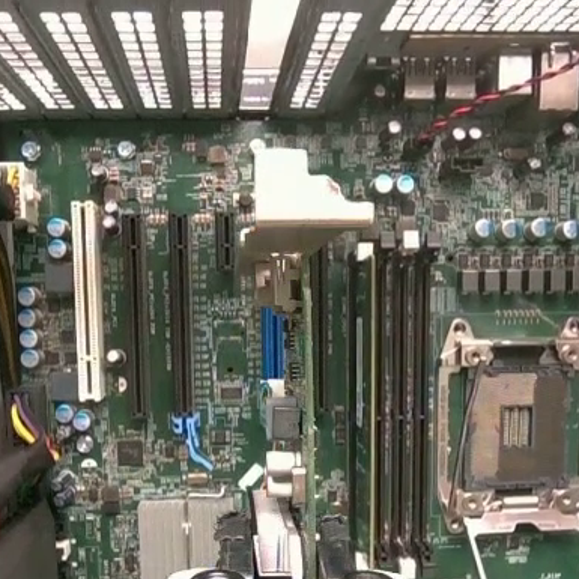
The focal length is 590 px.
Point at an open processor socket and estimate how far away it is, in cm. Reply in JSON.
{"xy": [515, 424], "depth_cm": 28.0}
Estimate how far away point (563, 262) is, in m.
0.276
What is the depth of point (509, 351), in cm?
27.7
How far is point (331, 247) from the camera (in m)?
0.270
